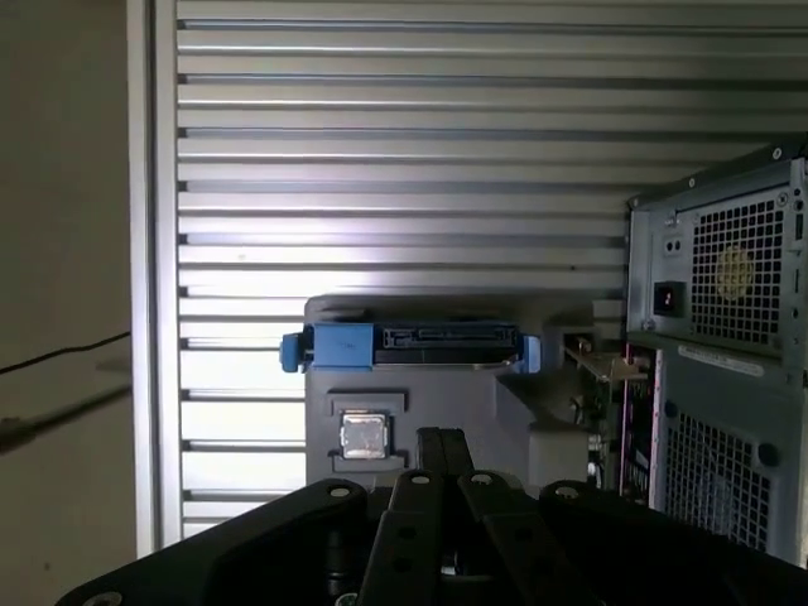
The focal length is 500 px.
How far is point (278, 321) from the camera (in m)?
0.380
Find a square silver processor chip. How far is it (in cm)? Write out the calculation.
Location: (362, 432)
Opposite edges: (340, 436), (386, 436)
Size in pixels = 386 - 340 = 46 px
Real size ≈ 3.4 cm
Depth = focal length × real size / size in pixels = 500 × 3.4 / 46 = 37.0 cm
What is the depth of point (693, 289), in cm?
31.5
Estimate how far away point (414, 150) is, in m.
0.374
